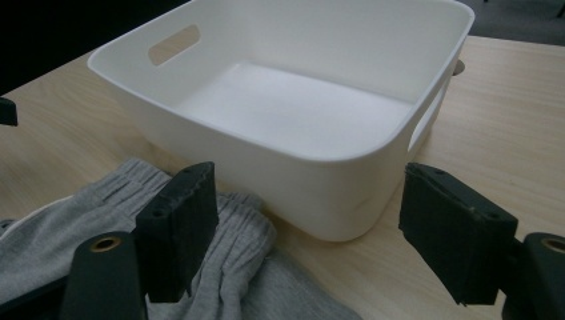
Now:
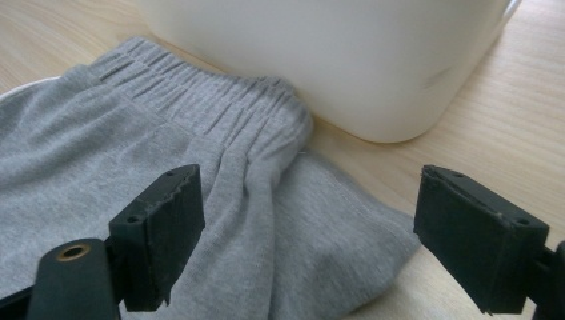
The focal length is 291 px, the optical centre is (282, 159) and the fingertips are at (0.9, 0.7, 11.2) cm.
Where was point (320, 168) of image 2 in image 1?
[283, 270]
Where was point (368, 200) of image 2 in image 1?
[321, 297]
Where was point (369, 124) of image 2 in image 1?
[321, 229]
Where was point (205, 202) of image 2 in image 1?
[189, 310]
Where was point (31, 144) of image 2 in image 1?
[42, 260]
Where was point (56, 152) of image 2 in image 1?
[64, 267]
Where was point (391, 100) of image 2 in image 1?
[332, 217]
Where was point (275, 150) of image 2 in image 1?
[243, 263]
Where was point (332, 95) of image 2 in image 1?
[289, 209]
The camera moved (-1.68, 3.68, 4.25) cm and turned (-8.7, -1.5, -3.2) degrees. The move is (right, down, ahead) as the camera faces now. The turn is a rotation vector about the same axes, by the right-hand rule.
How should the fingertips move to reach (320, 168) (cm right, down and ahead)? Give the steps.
Match in image 1: (283, 270)
Lens distortion: small
With the camera's turn undone = (283, 270) rotated by (8.7, 1.5, 3.2) degrees = (286, 222)
Parallax in y = 222 - 168 = 54 px
Pixels from centre = 222 - 159 = 63 px
Depth = (focal length · move down - pixels from centre · move ahead) / parallax = (291 · 3.68 - 63 · 4.25) / 54 = (1070.88 - 267.75) / 54 = 803.13 / 54 = 14.9 cm
Right of the camera = (x - centre x) · depth / focal length = (320 - 282) · 14.9 / 291 = 1.9 cm
Down from the camera = (y - centre y) · depth / focal length = (168 - 159) · 14.9 / 291 = 0.5 cm
Offset = (right, down, depth) - fingertips = (1.9, 0.5, 14.9) - (0.9, 0.7, 11.2) = (1.0, -0.2, 3.7) cm
Between the fingers? no
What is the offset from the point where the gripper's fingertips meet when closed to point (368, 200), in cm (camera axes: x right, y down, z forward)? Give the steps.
Match in image 1: (321, 297)
Lens distortion: small
With the camera's turn undone = (321, 297) rotated by (8.7, 1.5, 3.2) degrees = (320, 249)
Parallax in y = 249 - 200 = 49 px
Pixels from centre = 249 - 159 = 90 px
Depth = (focal length · move down - pixels from centre · move ahead) / parallax = (291 · 3.68 - 90 · 4.25) / 49 = (1070.88 - 382.5) / 49 = 688.38 / 49 = 14.0 cm
Right of the camera = (x - centre x) · depth / focal length = (368 - 282) · 14.0 / 291 = 4.1 cm
Down from the camera = (y - centre y) · depth / focal length = (200 - 159) · 14.0 / 291 = 2.0 cm
Offset = (right, down, depth) - fingertips = (4.1, 2.0, 14.0) - (0.9, 0.7, 11.2) = (3.2, 1.3, 2.8) cm
Between the fingers? no
